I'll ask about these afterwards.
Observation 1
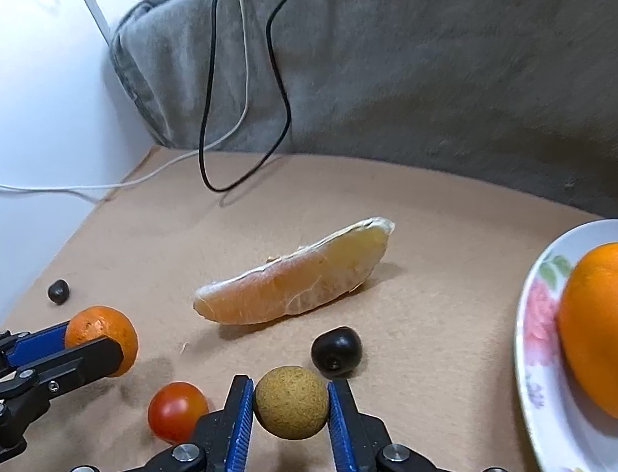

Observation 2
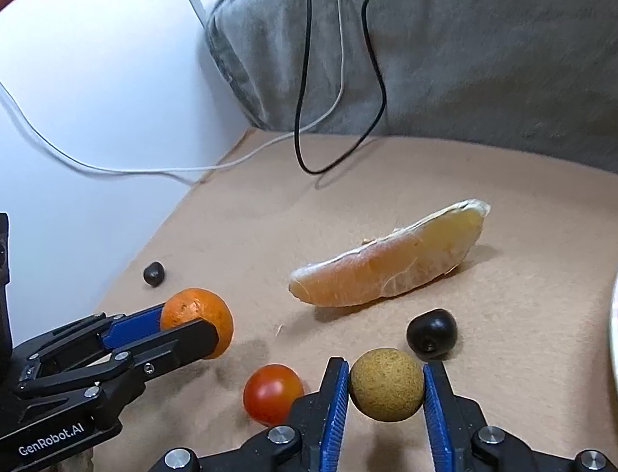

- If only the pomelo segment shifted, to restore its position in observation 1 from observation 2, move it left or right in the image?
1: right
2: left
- 2
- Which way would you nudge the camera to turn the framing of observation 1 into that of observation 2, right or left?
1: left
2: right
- 1
